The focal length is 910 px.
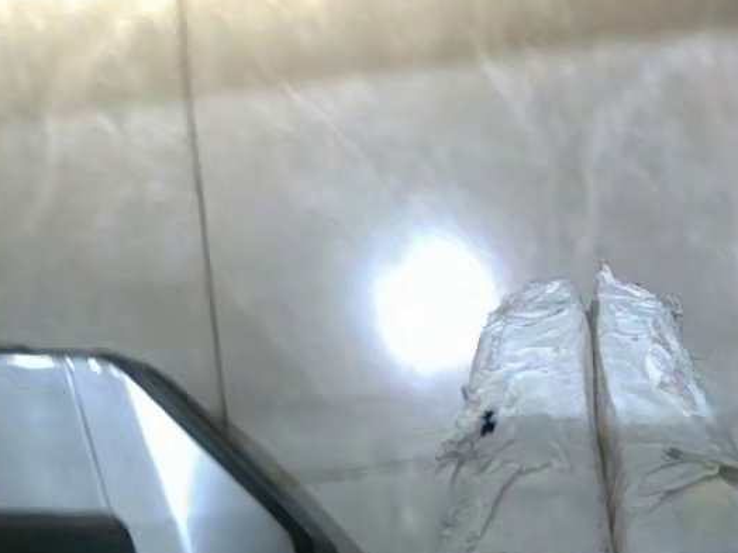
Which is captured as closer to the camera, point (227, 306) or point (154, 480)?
point (154, 480)

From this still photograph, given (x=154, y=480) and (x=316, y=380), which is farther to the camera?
(x=316, y=380)

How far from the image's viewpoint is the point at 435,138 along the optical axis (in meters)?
0.80

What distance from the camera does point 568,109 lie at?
792 millimetres

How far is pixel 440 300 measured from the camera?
77.5cm

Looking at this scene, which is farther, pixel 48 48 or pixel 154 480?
pixel 48 48

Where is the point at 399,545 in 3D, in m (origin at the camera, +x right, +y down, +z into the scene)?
(0.027, 0.227, 0.748)

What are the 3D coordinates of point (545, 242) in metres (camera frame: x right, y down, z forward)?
(0.155, -0.029, 0.772)

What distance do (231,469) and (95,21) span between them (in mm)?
471

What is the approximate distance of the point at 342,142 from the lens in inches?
31.69

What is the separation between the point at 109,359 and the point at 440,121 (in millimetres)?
375

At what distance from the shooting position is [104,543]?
0.53 meters

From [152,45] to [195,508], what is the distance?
17.92 inches

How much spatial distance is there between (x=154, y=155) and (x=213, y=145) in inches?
2.00

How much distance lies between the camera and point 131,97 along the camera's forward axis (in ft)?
2.72

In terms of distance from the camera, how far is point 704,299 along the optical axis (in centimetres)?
75.1

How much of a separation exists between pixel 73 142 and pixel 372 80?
0.854ft

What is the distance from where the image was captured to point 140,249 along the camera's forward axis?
809mm

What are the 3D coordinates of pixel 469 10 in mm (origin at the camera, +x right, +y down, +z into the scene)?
(93, -234, 816)

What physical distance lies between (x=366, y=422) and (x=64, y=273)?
28.6 centimetres

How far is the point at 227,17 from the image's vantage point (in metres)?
0.83
